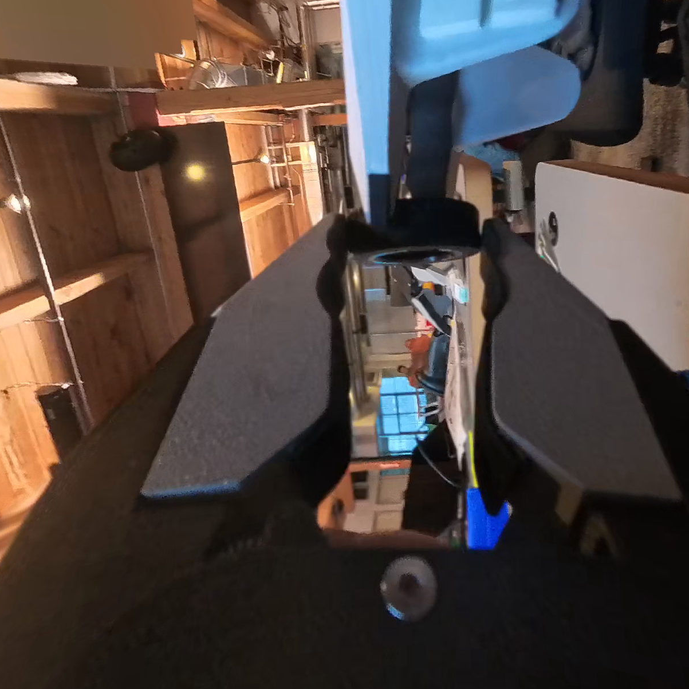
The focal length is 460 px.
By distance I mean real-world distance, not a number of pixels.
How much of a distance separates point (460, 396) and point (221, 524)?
0.65 metres

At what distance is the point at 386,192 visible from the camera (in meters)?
0.12

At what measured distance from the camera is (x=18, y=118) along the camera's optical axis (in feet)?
10.61

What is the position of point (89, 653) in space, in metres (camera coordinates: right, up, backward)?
(-0.024, -0.029, -0.056)

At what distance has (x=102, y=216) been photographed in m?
4.04

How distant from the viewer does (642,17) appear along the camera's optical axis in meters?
0.61

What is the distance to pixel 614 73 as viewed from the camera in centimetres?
67.3

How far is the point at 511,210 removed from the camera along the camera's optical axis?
565mm

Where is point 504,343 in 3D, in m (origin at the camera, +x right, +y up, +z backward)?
(0.031, 0.001, -0.084)

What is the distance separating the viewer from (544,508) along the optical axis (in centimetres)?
6.5

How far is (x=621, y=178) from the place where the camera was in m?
0.26

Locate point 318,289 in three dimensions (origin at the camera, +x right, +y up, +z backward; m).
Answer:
(-0.004, 0.013, -0.102)

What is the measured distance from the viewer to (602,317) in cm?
8.6
